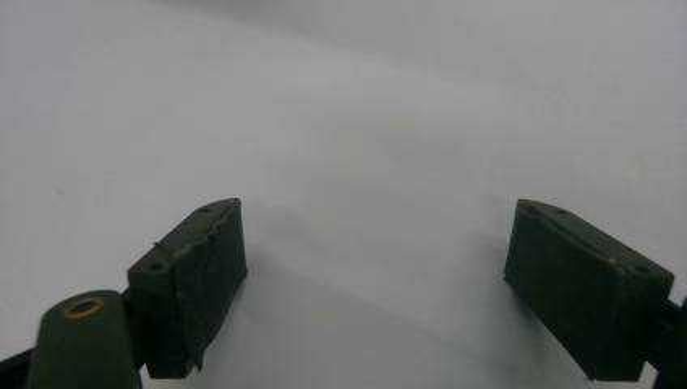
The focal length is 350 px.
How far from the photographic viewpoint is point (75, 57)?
0.495 ft

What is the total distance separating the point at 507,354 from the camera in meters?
0.09

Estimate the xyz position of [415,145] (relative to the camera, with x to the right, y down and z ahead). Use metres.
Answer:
(0.026, -0.018, 0.126)

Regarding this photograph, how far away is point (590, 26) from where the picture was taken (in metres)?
0.16

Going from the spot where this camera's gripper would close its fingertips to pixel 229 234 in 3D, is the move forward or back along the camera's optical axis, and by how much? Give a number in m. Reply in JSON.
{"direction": "back", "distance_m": 0.032}

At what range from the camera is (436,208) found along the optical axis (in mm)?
114

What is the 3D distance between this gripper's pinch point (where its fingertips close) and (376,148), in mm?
27

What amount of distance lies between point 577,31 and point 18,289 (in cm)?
23.1

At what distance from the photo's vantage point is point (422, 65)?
146mm

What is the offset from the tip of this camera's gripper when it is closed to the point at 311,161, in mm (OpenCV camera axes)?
(-20, -18, 11)

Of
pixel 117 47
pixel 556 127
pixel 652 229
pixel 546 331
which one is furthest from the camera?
pixel 117 47

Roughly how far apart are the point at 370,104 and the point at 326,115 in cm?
1.8

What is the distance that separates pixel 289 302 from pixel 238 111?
0.247 ft

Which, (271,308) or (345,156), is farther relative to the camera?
(345,156)

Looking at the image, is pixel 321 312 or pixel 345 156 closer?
pixel 321 312

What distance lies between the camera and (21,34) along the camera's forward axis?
0.521 feet

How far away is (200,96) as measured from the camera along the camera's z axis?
5.45 inches

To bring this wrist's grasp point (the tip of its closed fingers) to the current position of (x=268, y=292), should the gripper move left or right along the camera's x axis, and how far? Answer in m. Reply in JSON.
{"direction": "left", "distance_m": 0.030}

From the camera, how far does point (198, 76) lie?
0.14 m

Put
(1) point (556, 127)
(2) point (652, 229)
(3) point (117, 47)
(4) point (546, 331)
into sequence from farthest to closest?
1. (3) point (117, 47)
2. (1) point (556, 127)
3. (2) point (652, 229)
4. (4) point (546, 331)

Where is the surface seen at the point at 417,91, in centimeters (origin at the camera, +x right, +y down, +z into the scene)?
(2.9, -4.1, 13.9)

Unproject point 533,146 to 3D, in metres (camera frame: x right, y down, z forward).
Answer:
(0.069, -0.017, 0.126)

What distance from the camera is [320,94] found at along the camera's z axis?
0.453 ft

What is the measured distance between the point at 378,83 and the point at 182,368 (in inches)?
4.60

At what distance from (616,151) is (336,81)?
0.11 meters

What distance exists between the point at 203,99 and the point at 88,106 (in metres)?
0.04

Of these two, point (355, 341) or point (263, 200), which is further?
point (263, 200)
